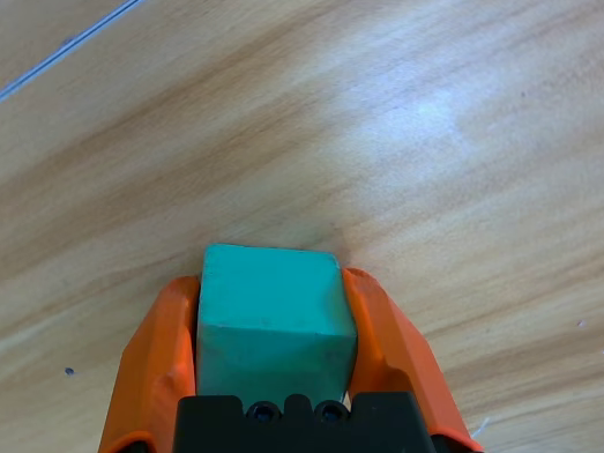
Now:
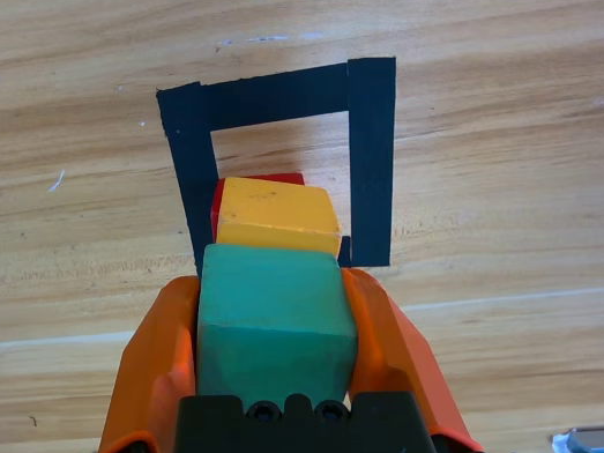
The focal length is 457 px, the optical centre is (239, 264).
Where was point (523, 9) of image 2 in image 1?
out of view
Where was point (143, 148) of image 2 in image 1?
[603, 375]
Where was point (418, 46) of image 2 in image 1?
out of view
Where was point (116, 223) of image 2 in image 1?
[550, 452]
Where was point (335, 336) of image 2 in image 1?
moved
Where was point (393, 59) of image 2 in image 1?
out of view
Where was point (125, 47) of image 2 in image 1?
[593, 282]
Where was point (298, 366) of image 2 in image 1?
moved
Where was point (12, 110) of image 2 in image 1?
hidden
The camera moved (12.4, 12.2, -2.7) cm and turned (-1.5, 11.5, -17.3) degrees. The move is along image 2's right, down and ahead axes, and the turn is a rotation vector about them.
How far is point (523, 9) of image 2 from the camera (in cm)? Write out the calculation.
In image 1: out of view, so can't triangulate
Depth ≈ 17.7 cm
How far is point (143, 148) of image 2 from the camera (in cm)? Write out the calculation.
In image 1: (603, 375)
Lens distortion: small
Corrected for the turn = (603, 375) rotated by (1.5, -11.5, 17.3) degrees = (432, 428)
Parallax in x = 432 - 143 = 289 px
Pixels from centre = 432 - 239 = 193 px
Depth = (focal length · move right - pixels from centre · move ahead) / parallax = (457 · 12.4 - 193 · (-2.7)) / 289 = (5666.8 - (-521.1)) / 289 = 6187.9 / 289 = 21.4 cm
